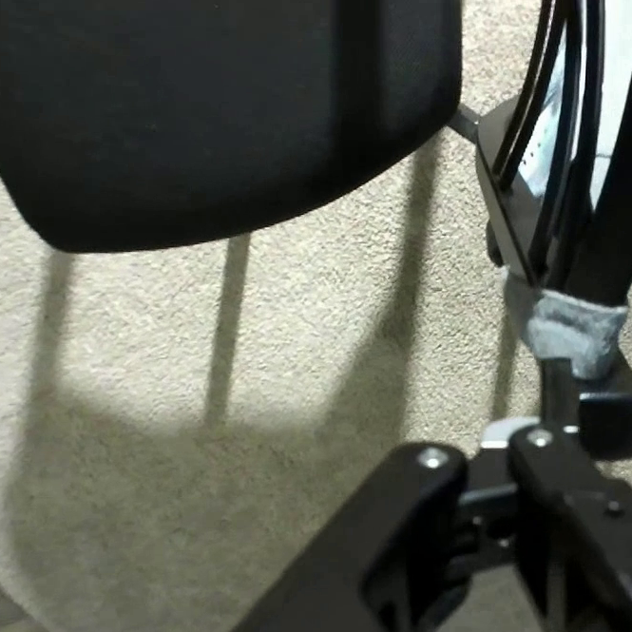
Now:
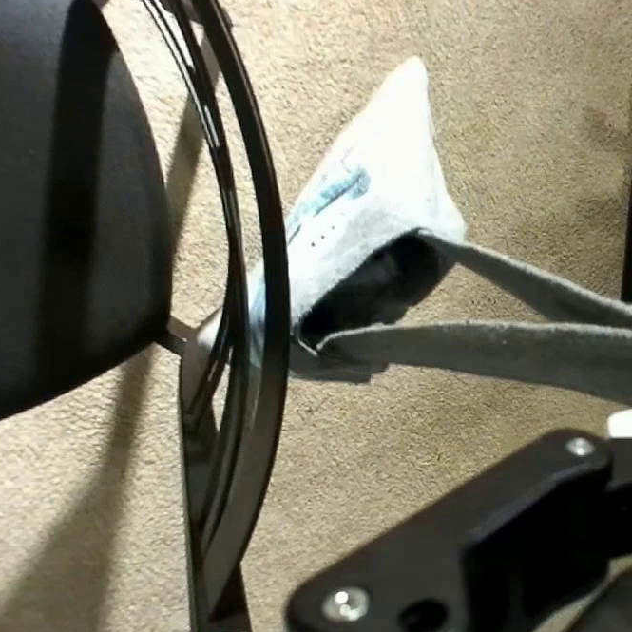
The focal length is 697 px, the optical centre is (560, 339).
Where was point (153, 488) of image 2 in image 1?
[440, 316]
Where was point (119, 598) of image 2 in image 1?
[415, 418]
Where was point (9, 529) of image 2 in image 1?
[324, 348]
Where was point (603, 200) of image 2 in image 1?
out of view
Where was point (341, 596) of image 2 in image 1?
on the gripper
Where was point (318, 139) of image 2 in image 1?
out of view
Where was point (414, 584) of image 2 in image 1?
on the gripper
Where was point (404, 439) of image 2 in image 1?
out of view
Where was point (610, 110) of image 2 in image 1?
out of view
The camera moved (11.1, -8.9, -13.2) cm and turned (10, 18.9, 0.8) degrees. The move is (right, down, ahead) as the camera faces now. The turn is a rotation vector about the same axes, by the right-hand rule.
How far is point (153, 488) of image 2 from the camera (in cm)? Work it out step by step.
Match in image 1: (440, 316)
Lens distortion: small
Corrected for the turn = (440, 316) rotated by (-10, -18.9, -0.8) degrees = (176, 448)
Disparity in y = 448 - 488 = -40 px
Pixels from centre = 448 - 339 = 109 px
Depth = (focal length * move down - pixels from centre * move ahead) / disparity = (697 * (-8.9) - 109 * (-13.2)) / (-40) = (-6203.3 - (-1438.8)) / (-40) = -4764.5 / (-40) = 119.1 cm
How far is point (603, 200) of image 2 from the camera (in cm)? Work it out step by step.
Match in image 1: out of view, so can't triangulate
Depth ~ 128.3 cm
